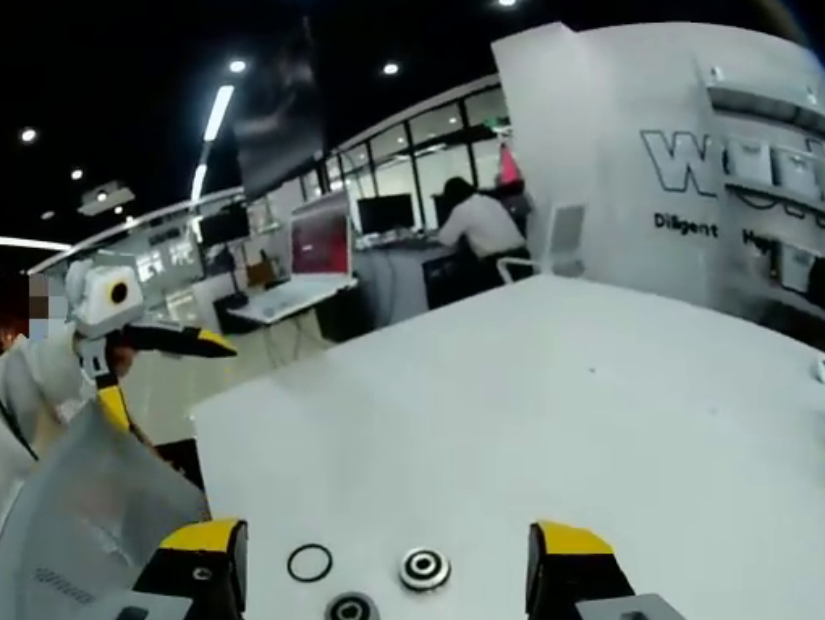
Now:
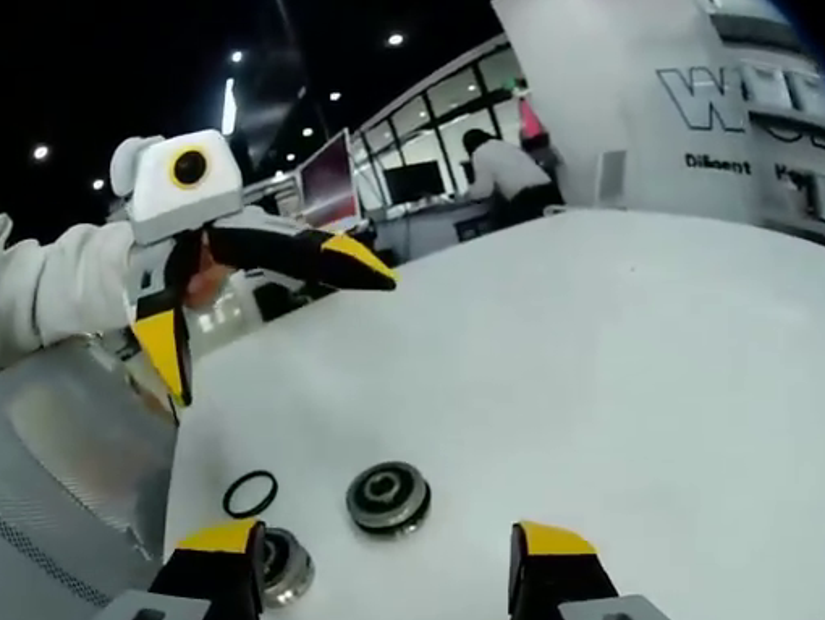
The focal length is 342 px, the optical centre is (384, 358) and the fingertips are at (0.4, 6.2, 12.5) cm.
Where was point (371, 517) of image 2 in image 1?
[418, 584]
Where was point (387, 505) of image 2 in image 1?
[425, 576]
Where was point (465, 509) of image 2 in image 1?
[472, 568]
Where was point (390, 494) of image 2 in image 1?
[428, 570]
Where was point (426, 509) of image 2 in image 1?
[448, 577]
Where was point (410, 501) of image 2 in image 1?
[439, 573]
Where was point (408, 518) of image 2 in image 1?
[437, 583]
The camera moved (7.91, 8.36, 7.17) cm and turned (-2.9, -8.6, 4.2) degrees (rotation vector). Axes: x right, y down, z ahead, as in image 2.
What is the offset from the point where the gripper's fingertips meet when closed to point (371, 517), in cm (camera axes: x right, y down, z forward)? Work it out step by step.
Same point in image 1: (418, 584)
Lens distortion: too large to triangulate
Depth by eye ≈ 15.0 cm
Right of the camera ≈ -0.6 cm
Down from the camera ≈ 7.5 cm
Offset = (right, down, depth) - fingertips = (-0.6, 7.5, 15.0) - (0.4, 6.2, 12.5) = (-1.0, 1.3, 2.5) cm
Between the fingers? no
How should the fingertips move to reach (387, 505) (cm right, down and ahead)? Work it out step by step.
Same point in image 1: (425, 576)
Lens distortion: too large to triangulate
Depth by eye ≈ 15.2 cm
Right of the camera ≈ 0.2 cm
Down from the camera ≈ 7.0 cm
Offset = (right, down, depth) - fingertips = (0.2, 7.0, 15.2) - (0.4, 6.2, 12.5) = (-0.2, 0.8, 2.7) cm
Between the fingers? no
